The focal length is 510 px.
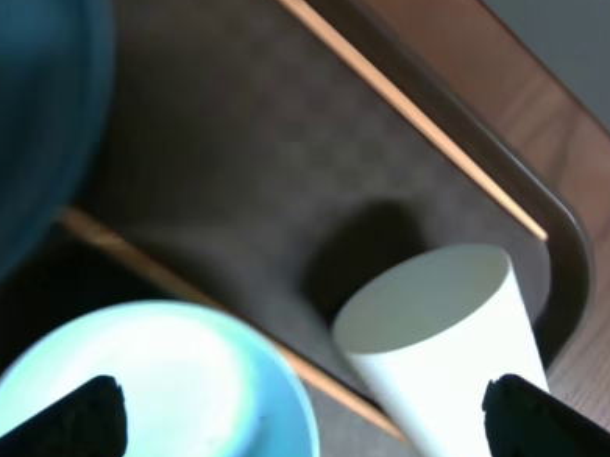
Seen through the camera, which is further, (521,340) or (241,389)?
(241,389)

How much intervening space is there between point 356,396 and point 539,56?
0.195 m

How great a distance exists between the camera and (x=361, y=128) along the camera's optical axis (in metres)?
0.242

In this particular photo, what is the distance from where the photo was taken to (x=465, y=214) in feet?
0.825

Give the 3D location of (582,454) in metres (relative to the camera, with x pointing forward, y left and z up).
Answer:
(0.065, -0.036, -0.029)

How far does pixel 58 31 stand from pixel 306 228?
0.131m

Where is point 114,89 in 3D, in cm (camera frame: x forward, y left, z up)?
(22.1, 8.4, 6.1)

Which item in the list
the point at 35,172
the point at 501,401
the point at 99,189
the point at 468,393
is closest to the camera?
the point at 501,401

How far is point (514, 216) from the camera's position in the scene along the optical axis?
255 mm

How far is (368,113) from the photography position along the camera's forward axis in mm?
242

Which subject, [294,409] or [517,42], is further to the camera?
[517,42]

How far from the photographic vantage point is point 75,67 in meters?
0.186

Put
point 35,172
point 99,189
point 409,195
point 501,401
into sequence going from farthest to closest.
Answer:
point 409,195
point 99,189
point 35,172
point 501,401

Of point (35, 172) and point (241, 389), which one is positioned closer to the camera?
point (35, 172)

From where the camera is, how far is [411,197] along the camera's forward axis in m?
0.246

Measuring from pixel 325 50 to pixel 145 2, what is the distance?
0.274 ft

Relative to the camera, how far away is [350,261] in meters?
0.240

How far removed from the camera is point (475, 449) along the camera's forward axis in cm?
18.4

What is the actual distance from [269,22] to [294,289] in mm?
124

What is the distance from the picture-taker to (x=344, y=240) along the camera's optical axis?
9.44 inches

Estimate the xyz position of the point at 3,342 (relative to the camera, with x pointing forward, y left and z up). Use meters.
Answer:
(0.212, 0.127, -0.048)

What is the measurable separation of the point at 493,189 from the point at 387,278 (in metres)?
0.077

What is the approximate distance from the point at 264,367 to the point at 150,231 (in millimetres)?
78
